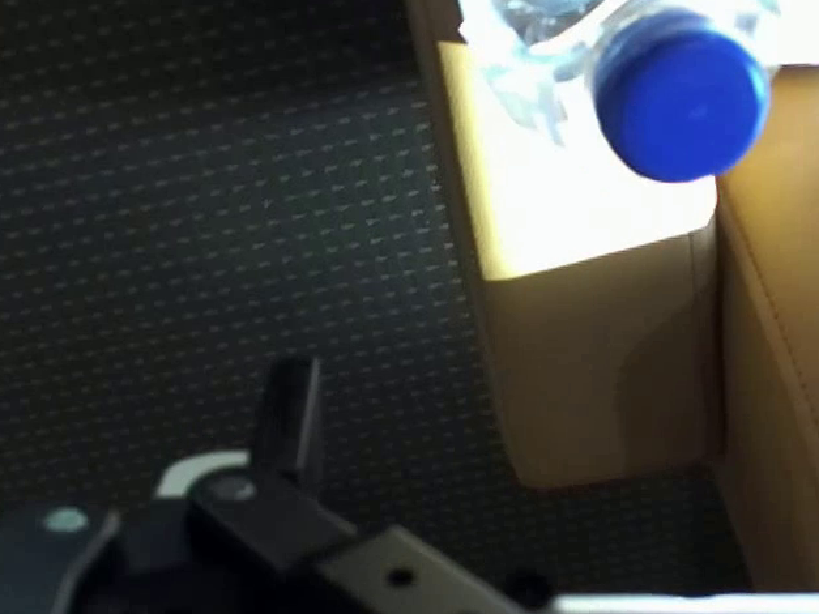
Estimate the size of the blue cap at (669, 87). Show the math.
True span ~ 3.4 cm
Edge pixels: (616, 26), (737, 164)
Apparent span = sqrt((737 - 616)**2 + (164 - 26)**2) = 184 px
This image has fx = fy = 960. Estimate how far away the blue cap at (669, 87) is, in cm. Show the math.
Depth = focal length * true span / apparent span = 960 * 3.4 / 184 = 17.7 cm
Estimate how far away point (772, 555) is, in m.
0.395
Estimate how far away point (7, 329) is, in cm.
106.3
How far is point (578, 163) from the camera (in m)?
0.364
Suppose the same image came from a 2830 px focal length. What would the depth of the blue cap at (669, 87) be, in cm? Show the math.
Depth = focal length * true span / apparent span = 2830 * 3.4 / 184 = 52.3 cm
